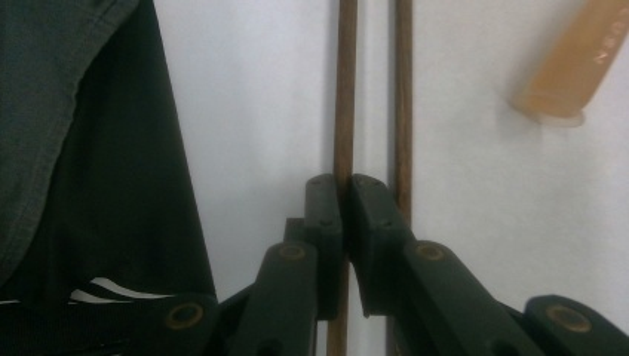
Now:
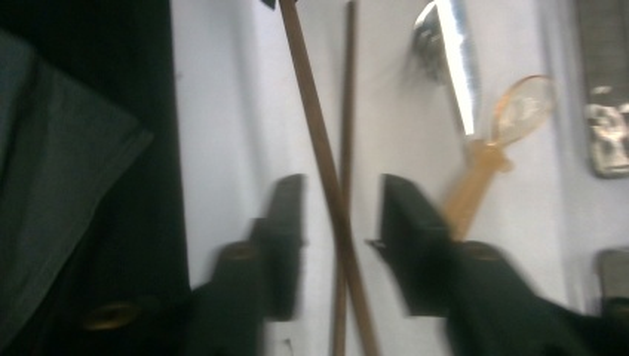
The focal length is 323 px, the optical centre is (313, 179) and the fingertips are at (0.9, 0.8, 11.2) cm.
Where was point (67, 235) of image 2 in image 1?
[51, 130]
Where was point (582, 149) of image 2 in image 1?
out of view
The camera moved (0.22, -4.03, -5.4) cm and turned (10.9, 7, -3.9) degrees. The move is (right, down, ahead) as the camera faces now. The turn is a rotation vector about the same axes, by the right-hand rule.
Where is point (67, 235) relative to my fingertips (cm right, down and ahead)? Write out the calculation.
Same point in image 1: (51, 130)
Lens distortion: small
Without the rotation = (51, 130) rotated by (-10.9, -7, 3.9) degrees = (-14, 169)
Parallax in x = -14 - 67 = -81 px
Pixels from centre = -14 - 313 = -327 px
Depth = (focal length * move right - pixels from centre * move ahead) / parallax = (323 * 0.22 - (-327) * (-5.4)) / (-81) = (71.06 - 1765.8) / (-81) = -1694.74 / (-81) = 20.9 cm
Right of the camera ≈ -16.1 cm
Down from the camera ≈ 3.7 cm
Offset = (right, down, depth) - fingertips = (-16.1, 3.7, 20.9) - (0.9, 0.8, 11.2) = (-17.0, 2.9, 9.7) cm
Would closing now pinch that exact spot? no
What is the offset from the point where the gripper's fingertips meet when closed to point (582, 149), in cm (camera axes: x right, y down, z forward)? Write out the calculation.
Same point in image 1: out of view, so can't triangulate
Estimated depth ≈ 20.5 cm
Right of the camera ≈ 17.3 cm
Down from the camera ≈ -1.9 cm
Offset = (right, down, depth) - fingertips = (17.3, -1.9, 20.5) - (0.9, 0.8, 11.2) = (16.4, -2.7, 9.3) cm
Would closing now pinch that exact spot? no
